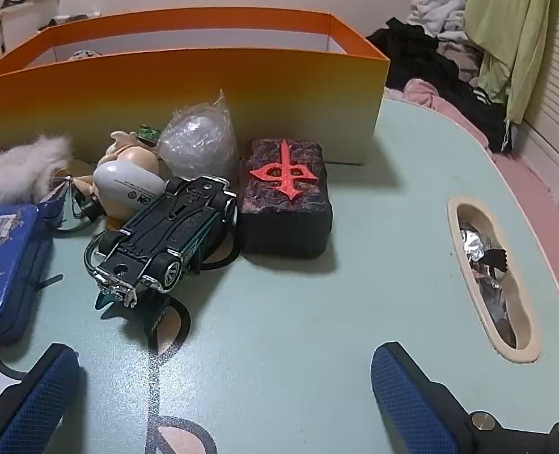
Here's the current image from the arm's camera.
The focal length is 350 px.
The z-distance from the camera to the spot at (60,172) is 0.140 meters.
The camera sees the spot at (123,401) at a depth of 0.095 meters.
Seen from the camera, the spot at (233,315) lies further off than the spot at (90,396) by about 0.032 meters.
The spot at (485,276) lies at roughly 0.157 meters from the camera.
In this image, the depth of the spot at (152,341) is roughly 0.113 meters.
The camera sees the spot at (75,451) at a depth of 0.079 meters.
